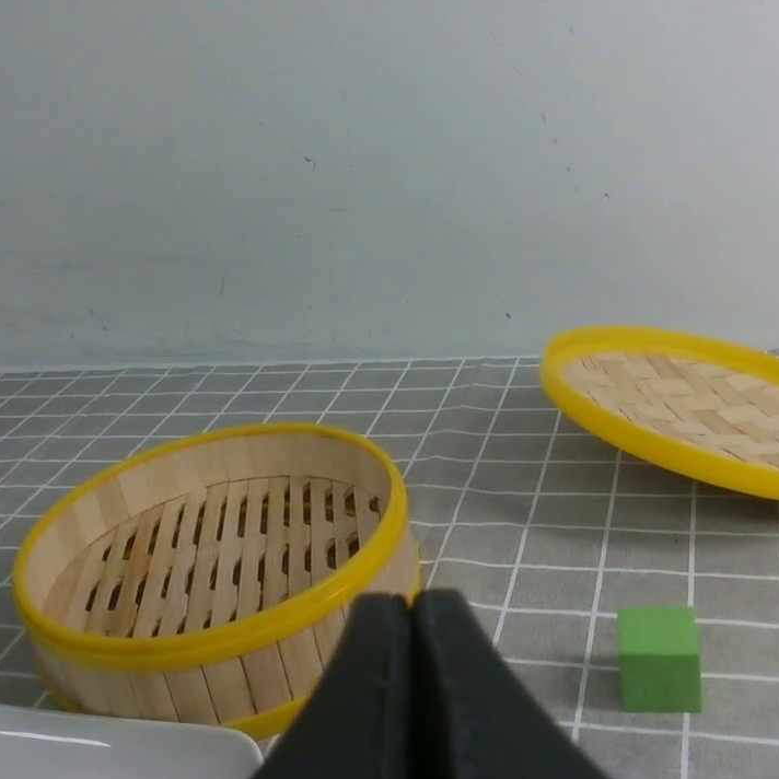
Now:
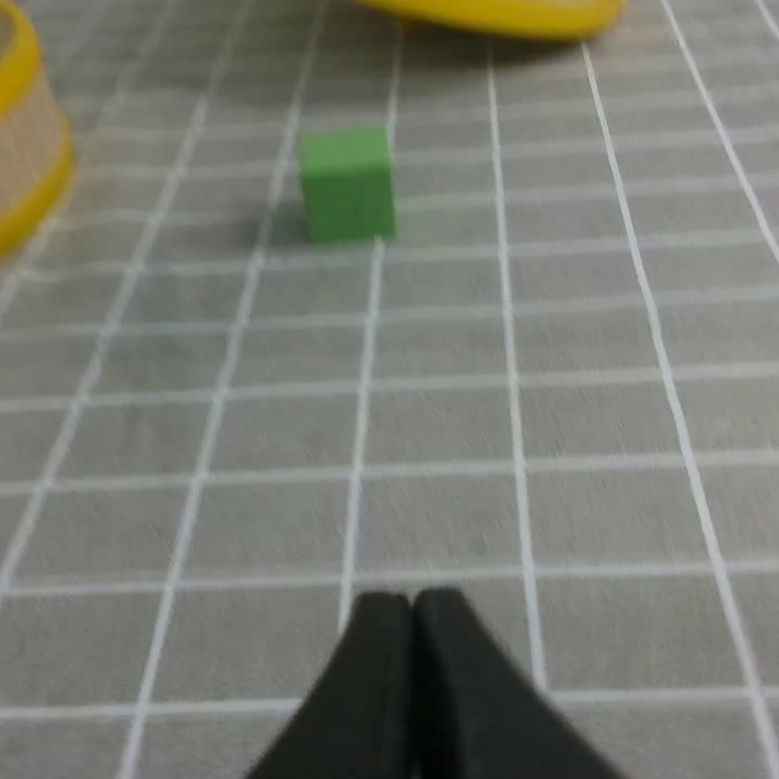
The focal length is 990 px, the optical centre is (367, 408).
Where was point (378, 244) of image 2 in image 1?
[685, 721]
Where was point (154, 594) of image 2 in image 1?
out of view
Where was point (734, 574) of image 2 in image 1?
out of view
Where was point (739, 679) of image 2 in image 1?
out of view
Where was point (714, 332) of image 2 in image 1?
out of view
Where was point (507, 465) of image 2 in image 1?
out of view
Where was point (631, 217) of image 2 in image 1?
out of view
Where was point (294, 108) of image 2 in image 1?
[603, 549]
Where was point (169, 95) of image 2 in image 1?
[495, 522]
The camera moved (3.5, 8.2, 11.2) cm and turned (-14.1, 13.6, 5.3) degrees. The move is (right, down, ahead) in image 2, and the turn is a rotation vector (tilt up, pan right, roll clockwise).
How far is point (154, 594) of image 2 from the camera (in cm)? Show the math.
Same point in image 1: out of view, so can't triangulate
Estimated depth ≈ 27.9 cm
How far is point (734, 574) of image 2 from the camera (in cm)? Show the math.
Same point in image 1: out of view, so can't triangulate
Estimated depth ≈ 26.5 cm
